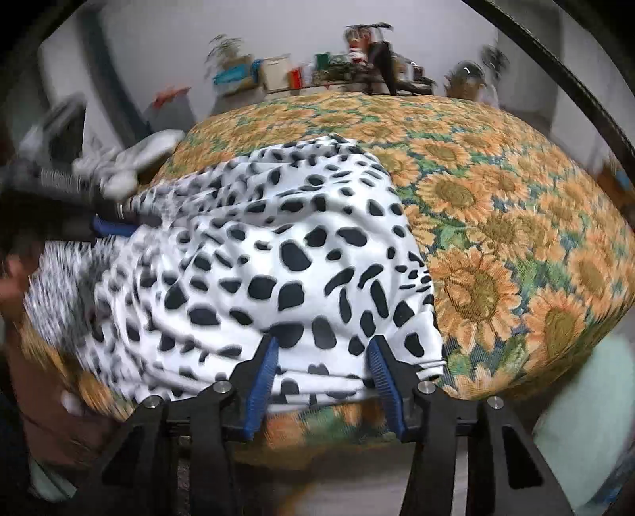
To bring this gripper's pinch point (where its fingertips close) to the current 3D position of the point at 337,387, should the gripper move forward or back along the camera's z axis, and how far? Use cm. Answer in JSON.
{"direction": "back", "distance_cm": 2.7}

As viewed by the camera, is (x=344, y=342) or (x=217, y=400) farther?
(x=344, y=342)

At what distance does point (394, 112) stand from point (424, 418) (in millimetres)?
397

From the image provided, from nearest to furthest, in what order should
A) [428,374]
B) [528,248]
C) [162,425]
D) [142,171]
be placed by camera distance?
1. [162,425]
2. [428,374]
3. [528,248]
4. [142,171]

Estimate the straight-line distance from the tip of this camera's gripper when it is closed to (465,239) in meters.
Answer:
0.12

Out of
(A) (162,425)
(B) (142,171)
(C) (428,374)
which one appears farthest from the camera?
(B) (142,171)

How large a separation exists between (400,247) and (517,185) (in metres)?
0.19

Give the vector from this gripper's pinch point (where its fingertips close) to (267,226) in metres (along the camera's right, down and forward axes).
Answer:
(-0.031, -0.065, 0.009)

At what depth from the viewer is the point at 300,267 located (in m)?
0.12

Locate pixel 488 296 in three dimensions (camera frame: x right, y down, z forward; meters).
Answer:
(0.101, 0.013, 0.120)

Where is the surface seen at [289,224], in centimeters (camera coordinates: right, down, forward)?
(-1.6, -2.8, 13.3)

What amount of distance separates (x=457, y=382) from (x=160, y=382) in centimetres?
15.5

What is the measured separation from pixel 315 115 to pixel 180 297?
1.078ft

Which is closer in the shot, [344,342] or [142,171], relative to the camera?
[344,342]

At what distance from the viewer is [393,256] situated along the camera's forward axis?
0.12 meters

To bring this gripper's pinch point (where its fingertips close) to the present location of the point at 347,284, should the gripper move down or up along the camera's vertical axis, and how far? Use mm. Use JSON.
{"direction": "up", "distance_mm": 32}

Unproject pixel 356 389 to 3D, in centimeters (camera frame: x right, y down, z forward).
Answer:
(1.7, 5.2, 10.2)

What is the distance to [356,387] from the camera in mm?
102

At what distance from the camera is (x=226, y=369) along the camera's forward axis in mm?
103

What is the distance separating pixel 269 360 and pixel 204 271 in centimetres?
6.0

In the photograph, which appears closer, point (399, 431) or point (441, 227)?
point (399, 431)

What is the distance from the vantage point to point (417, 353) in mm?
101

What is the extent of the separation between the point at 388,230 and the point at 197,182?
0.16 metres

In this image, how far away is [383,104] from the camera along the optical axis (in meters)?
0.34

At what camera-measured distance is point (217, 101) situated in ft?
6.63

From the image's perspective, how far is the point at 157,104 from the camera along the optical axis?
5.703ft

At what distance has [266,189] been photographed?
168 millimetres
